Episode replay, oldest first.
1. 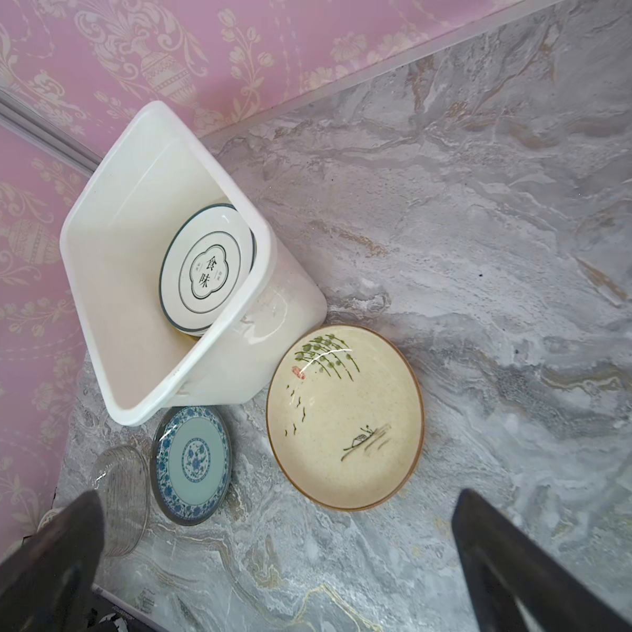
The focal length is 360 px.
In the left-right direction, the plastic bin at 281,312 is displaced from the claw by 0.009 m right.
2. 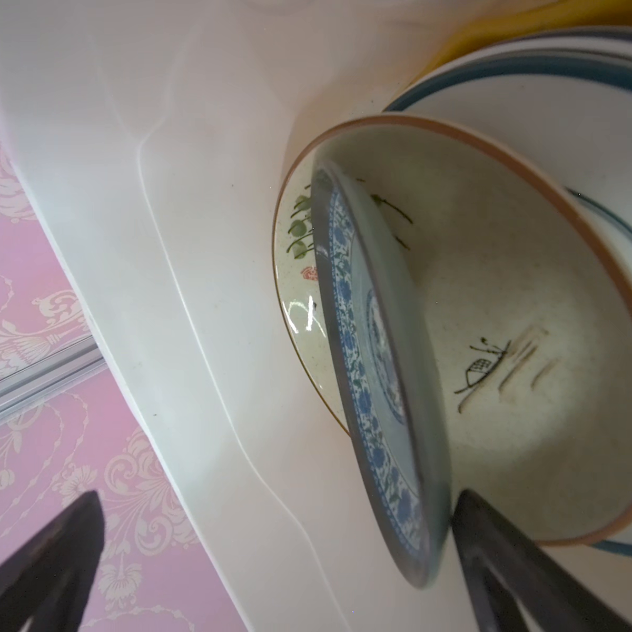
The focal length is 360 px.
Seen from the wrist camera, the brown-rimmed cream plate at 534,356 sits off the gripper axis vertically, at 0.016 m up.
